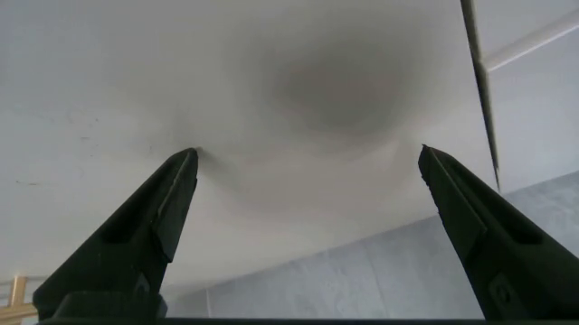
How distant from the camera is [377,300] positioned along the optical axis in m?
0.65

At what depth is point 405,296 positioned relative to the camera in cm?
62.1

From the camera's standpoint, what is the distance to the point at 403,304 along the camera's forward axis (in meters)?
0.62

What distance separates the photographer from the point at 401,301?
0.62 meters

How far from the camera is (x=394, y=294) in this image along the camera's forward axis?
2.084 feet

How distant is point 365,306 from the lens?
67.0 cm

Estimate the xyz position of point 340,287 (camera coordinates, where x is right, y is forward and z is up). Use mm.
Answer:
(127, 714, -306)

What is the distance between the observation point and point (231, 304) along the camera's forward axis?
906mm

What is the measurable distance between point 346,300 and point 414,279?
171mm

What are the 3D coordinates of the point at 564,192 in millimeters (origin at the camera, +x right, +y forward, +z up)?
(481, 510, -54)

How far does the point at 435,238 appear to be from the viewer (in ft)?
2.00

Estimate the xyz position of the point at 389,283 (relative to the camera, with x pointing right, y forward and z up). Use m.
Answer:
(0.222, 0.646, -0.269)

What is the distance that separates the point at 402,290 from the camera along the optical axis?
0.63 m
